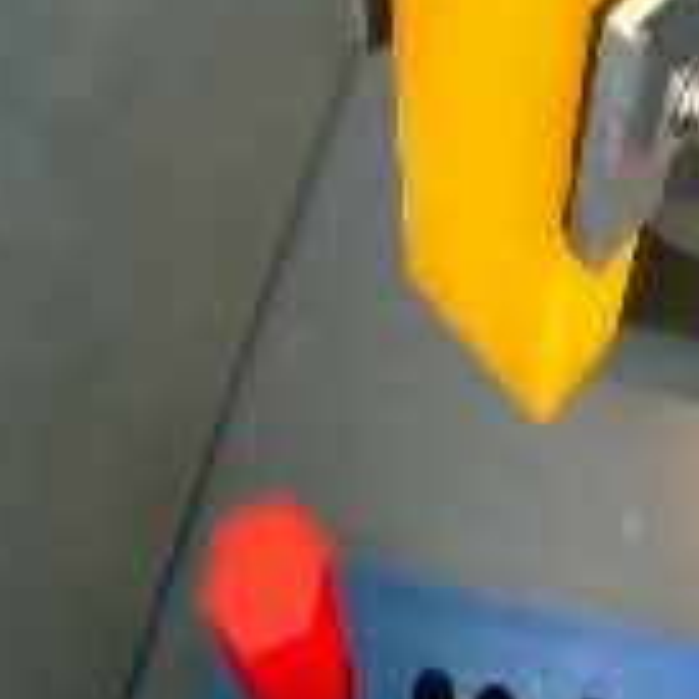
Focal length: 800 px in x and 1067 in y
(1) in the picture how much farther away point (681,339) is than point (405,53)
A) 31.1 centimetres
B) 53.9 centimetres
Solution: A) 31.1 centimetres
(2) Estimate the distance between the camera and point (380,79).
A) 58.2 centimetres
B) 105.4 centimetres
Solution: A) 58.2 centimetres
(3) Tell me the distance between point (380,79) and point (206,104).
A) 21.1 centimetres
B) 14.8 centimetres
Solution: B) 14.8 centimetres
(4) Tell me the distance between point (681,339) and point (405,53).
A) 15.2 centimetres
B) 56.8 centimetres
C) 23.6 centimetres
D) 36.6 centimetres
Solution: D) 36.6 centimetres
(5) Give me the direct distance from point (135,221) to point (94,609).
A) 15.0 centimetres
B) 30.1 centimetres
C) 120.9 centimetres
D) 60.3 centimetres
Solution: A) 15.0 centimetres
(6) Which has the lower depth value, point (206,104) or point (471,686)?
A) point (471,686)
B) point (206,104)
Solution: A) point (471,686)
